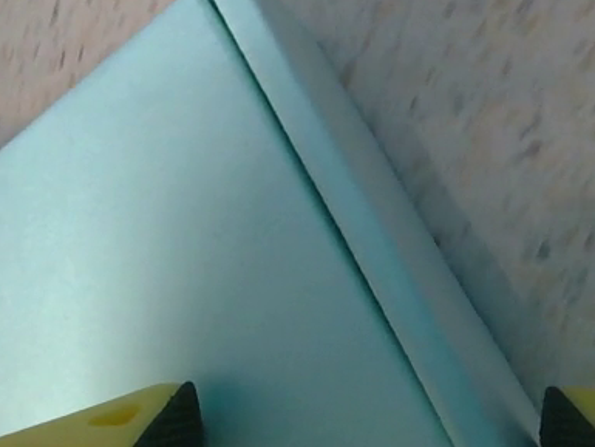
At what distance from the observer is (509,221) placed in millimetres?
118

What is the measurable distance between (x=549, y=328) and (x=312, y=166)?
5.9 cm

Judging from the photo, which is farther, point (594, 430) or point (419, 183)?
point (419, 183)

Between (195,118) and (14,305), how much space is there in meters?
0.050

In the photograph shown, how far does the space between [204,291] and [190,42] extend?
0.041 metres

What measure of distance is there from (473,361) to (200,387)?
44 millimetres

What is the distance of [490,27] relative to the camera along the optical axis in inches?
4.74

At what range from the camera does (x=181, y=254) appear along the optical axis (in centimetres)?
10.2

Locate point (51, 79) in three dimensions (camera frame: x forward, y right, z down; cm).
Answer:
(17.3, -6.8, -4.0)

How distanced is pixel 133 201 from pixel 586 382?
8.9cm

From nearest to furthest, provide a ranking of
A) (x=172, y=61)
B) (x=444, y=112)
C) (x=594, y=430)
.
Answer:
(x=594, y=430)
(x=172, y=61)
(x=444, y=112)

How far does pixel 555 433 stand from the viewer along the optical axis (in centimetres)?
8.5

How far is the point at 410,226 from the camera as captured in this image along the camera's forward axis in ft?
0.357

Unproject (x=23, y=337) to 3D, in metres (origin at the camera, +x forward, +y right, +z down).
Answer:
(0.116, -0.049, 0.020)

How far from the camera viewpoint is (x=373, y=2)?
5.19 inches

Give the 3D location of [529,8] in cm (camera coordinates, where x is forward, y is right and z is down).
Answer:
(11.7, 4.7, -4.4)

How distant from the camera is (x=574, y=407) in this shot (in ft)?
0.257

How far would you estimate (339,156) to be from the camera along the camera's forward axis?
0.300 ft

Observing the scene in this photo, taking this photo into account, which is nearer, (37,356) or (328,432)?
(328,432)

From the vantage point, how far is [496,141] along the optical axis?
119 mm

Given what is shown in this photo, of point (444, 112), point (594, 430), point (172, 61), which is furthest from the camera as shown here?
point (444, 112)

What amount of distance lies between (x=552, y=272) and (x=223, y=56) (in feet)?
0.240

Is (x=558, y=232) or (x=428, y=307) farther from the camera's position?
(x=558, y=232)
